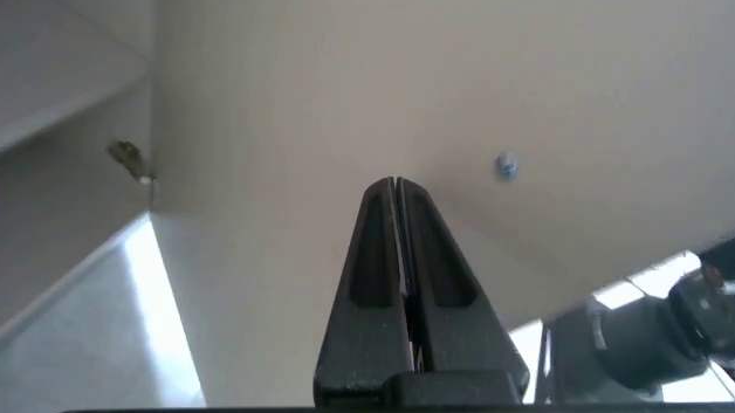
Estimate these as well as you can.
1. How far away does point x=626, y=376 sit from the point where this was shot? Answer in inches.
About 14.4 in.
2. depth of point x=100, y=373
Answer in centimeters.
About 57.3 cm.
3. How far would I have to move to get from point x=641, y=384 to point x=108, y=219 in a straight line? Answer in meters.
About 0.735 m.
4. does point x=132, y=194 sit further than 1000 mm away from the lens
No.
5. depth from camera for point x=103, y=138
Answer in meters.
About 0.543 m.
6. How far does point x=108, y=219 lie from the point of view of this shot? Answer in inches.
About 23.7 in.
